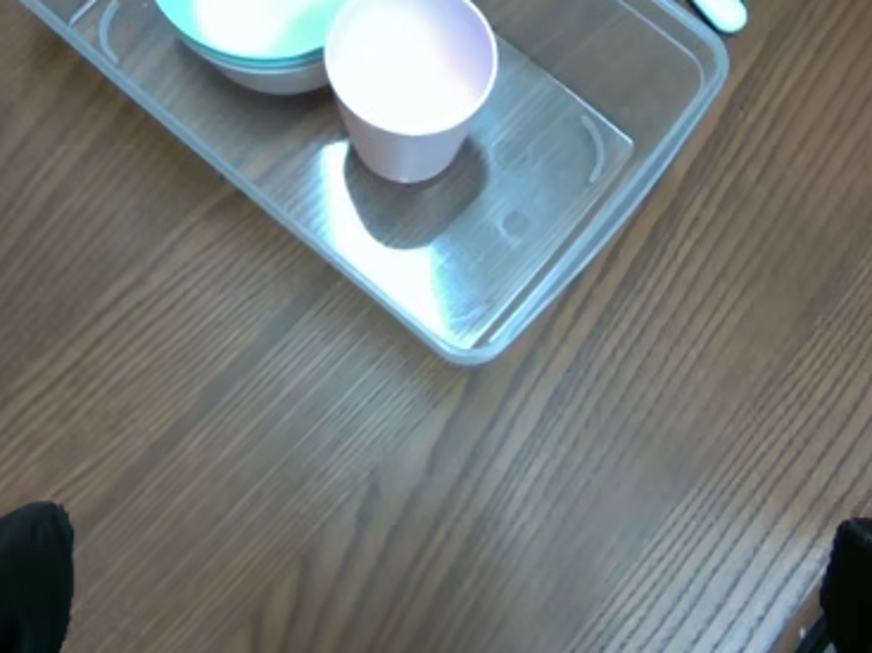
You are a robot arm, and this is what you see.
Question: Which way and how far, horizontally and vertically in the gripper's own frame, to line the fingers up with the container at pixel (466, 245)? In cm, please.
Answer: 0.8 right, then 9.6 down

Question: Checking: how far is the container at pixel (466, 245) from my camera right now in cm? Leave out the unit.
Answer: 40.8

